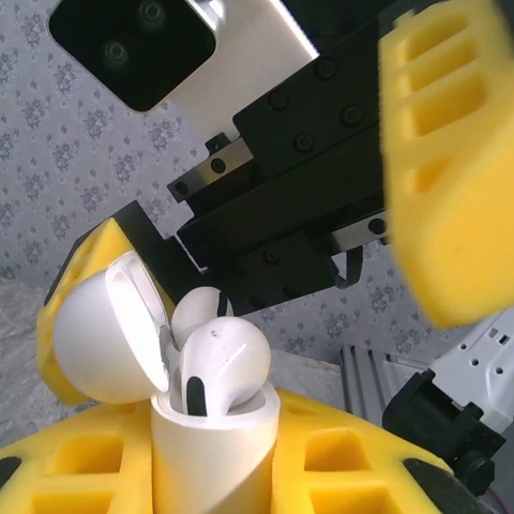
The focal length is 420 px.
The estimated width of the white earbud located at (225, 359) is 1.5 centimetres.
